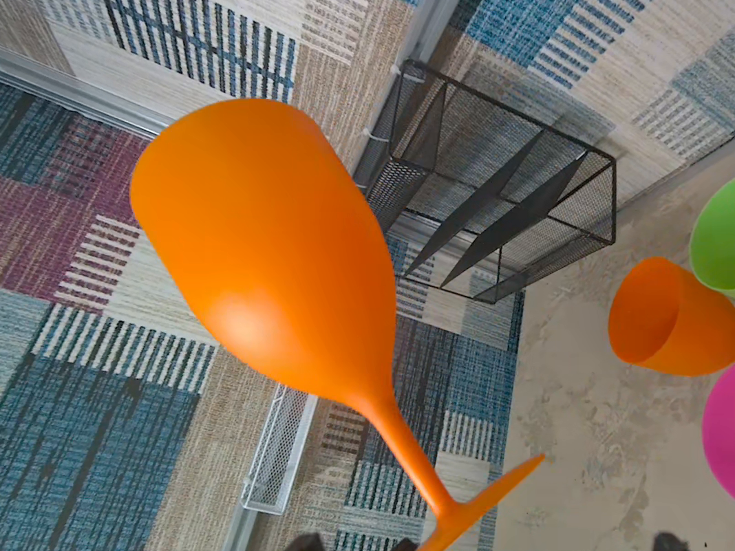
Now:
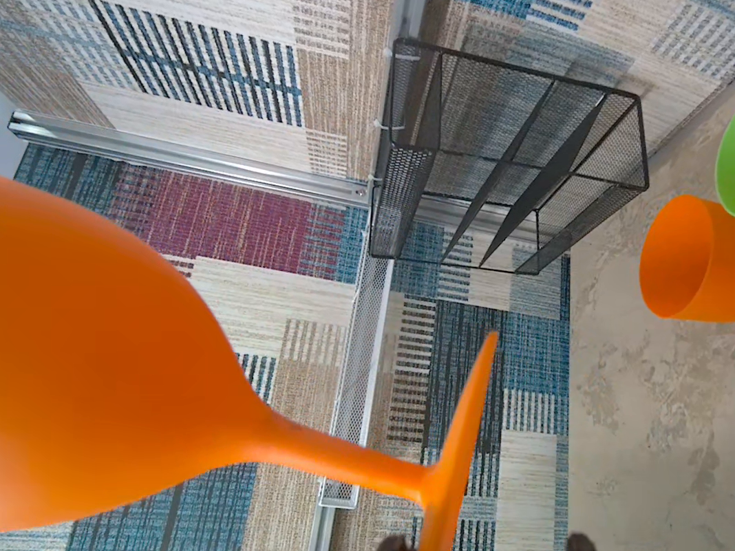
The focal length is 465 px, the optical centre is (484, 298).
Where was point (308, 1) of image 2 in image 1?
[323, 3]
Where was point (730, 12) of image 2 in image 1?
[703, 104]
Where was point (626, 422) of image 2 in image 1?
[563, 457]
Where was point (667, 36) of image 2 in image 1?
[647, 112]
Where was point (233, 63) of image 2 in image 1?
[229, 42]
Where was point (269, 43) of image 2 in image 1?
[272, 32]
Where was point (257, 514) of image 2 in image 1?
[169, 510]
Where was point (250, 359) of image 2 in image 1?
[187, 344]
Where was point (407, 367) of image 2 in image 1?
hidden
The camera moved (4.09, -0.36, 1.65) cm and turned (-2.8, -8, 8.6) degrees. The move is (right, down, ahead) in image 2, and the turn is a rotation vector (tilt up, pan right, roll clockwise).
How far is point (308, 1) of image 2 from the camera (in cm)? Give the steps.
Same point in image 1: (323, 3)
Lens distortion: small, but non-square pixels can throw off triangulation
Depth by eye ≈ 50.6 cm
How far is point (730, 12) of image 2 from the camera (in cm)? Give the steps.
Same point in image 1: (703, 104)
Lens distortion: small, but non-square pixels can throw off triangulation
Depth by eye ≈ 49.0 cm
